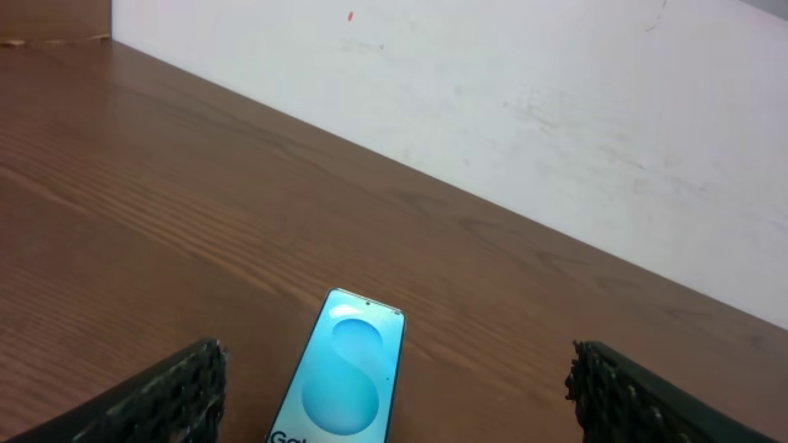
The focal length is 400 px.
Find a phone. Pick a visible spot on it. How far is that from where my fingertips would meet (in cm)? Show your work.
Where the fingertips would meet: pixel (393, 363), depth ≈ 9.5 cm
Phone: pixel (335, 410), depth ≈ 24.9 cm
Ahead = object depth − fingertip depth = 24.9 − 9.5 = 15.4 cm
Right of the fingertips ≈ -3.8 cm
Down from the fingertips ≈ 8.4 cm
Straight-line distance = √(ahead² + right² + down²) = √(15.4² + (-3.8)² + 8.4²) = 17.9 cm
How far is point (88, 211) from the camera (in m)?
0.318
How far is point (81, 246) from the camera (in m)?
0.289
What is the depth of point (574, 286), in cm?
50.5
